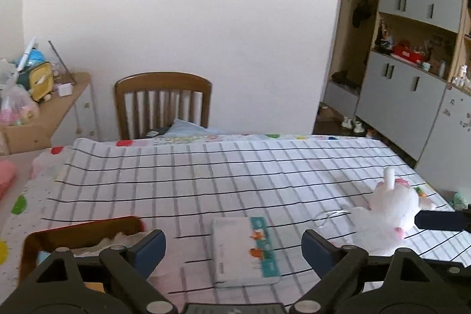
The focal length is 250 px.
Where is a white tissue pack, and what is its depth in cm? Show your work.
Location: (245, 248)
Endpoints: (212, 253), (273, 249)
Apparent span = √((273 - 212)² + (253 - 249)²) = 61 px
Real span ≈ 8.5 cm
Depth = focal length · real span / apparent span = 250 · 8.5 / 61 = 34.8 cm
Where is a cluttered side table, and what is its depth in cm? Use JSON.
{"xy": [51, 100], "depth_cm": 72.9}
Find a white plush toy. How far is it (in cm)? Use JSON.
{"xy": [395, 208], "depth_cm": 37.5}
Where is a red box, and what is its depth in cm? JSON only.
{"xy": [78, 238], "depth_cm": 29.0}
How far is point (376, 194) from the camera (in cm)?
41.7
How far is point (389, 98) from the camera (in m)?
2.057
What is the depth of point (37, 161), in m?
0.449
